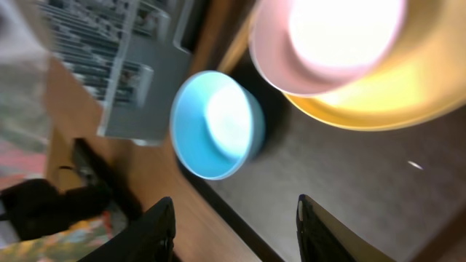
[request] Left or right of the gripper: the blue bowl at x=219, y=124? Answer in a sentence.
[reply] To grasp the blue bowl, the jaws have to slide left.
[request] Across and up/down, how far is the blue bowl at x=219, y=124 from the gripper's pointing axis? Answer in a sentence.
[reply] Aligning the claw with the blue bowl at x=219, y=124 in the gripper's own frame takes 16 millimeters to the left and 51 millimeters down.
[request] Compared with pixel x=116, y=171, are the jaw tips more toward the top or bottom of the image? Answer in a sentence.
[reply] The jaw tips are nearer the bottom of the image than pixel x=116, y=171.
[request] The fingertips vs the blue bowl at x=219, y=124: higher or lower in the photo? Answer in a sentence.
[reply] In the photo, the fingertips appear lower than the blue bowl at x=219, y=124.
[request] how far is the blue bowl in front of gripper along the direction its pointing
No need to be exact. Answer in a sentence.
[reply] The approach depth from the fingertips to the blue bowl is about 214 millimeters.
